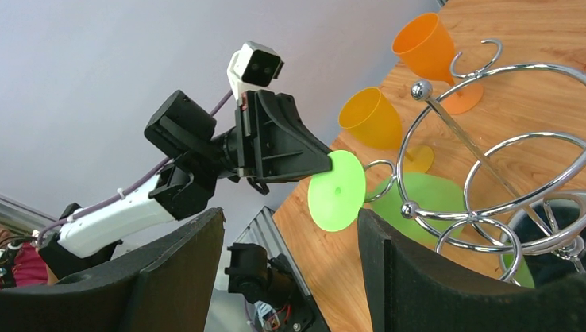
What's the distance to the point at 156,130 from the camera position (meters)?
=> Approx. 0.401 m
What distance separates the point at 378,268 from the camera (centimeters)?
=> Approx. 10.4 cm
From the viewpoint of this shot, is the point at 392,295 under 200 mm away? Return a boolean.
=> True
